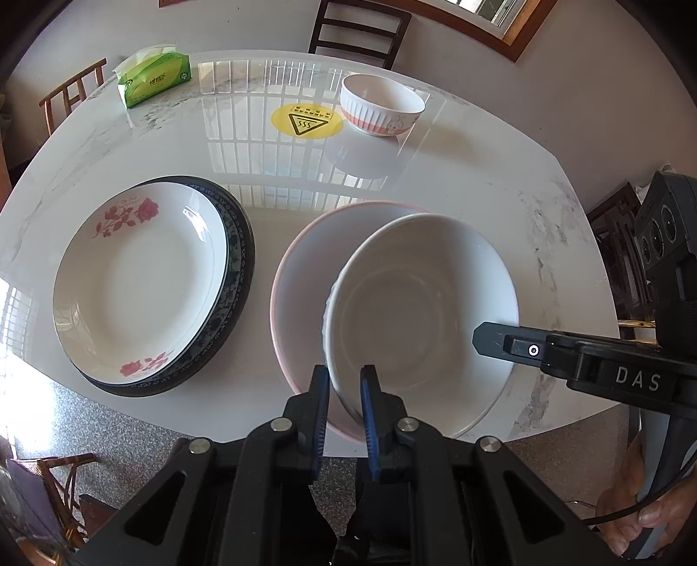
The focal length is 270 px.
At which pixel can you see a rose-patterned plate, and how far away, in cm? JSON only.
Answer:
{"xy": [138, 274], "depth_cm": 17.1}

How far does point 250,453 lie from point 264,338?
0.141m

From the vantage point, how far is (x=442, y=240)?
0.473ft

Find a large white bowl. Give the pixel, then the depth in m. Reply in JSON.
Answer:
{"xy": [417, 314], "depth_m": 0.163}

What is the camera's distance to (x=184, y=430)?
0.150m

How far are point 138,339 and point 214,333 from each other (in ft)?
0.231

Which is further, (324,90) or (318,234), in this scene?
(324,90)

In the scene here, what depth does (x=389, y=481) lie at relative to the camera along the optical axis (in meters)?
0.060

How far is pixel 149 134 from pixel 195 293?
0.277 metres

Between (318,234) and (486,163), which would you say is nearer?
(318,234)

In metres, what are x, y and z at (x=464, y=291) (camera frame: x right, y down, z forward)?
(0.072, 0.005, 0.157)

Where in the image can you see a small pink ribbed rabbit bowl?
(381, 103)

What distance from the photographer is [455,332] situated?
161 millimetres

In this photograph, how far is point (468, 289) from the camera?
15.5 cm

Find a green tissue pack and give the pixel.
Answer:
[151, 80]

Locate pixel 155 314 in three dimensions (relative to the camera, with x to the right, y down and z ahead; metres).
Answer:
(-0.145, 0.021, 0.163)

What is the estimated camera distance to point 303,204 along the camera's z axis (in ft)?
0.821

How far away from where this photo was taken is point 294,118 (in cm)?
30.7

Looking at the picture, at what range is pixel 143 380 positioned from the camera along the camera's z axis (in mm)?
122

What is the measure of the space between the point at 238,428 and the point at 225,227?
0.483 ft

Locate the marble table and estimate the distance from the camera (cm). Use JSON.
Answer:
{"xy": [435, 173], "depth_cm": 32.3}

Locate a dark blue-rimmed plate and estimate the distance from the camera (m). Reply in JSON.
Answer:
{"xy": [236, 278], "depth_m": 0.173}

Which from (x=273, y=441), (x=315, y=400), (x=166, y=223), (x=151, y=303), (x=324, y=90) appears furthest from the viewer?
(x=324, y=90)
